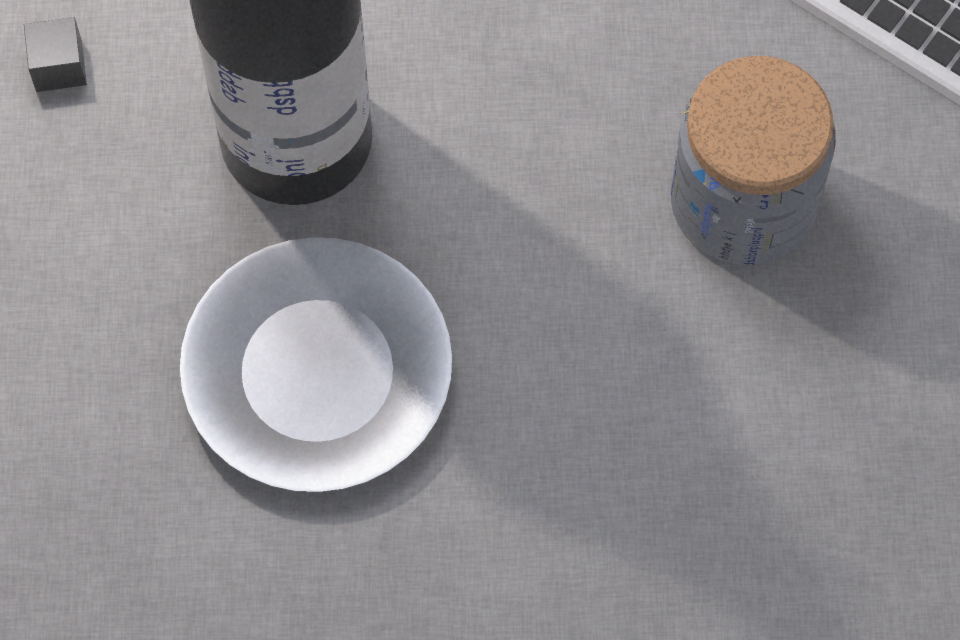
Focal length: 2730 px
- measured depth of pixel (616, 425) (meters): 1.51
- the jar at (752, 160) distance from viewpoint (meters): 1.45
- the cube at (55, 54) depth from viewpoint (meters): 1.56
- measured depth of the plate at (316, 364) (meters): 1.52
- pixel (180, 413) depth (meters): 1.51
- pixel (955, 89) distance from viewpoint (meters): 1.57
